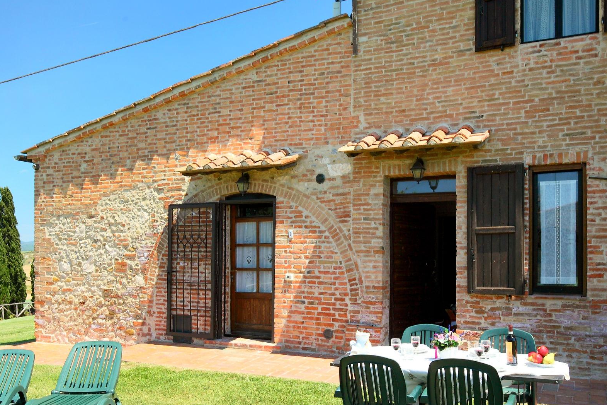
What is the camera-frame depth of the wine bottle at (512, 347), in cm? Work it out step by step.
Opposite edges: (510, 324), (511, 365)
True size across the line of sight ~ 32.1 cm
Size in pixels = sqrt((511 - 510)**2 + (365 - 324)**2) = 41 px
Focal length ~ 570 px
Depth = focal length * true size / size in pixels = 570 * 32.1 / 41 = 446.3 cm
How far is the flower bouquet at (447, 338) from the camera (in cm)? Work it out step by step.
Opposite edges: (431, 341), (460, 340)
True size across the line of sight ~ 24.6 cm
Size in pixels = sqrt((460 - 431)**2 + (341 - 340)**2) = 29 px
Depth = focal length * true size / size in pixels = 570 * 24.6 / 29 = 483.5 cm
